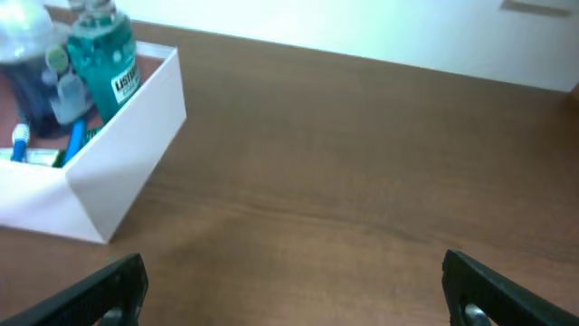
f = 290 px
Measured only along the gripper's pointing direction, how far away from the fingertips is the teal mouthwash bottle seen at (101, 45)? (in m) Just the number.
0.184
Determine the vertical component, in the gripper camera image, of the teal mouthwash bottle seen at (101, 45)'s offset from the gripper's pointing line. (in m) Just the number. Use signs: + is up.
0.059
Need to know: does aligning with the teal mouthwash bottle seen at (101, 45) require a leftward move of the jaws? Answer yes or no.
Yes
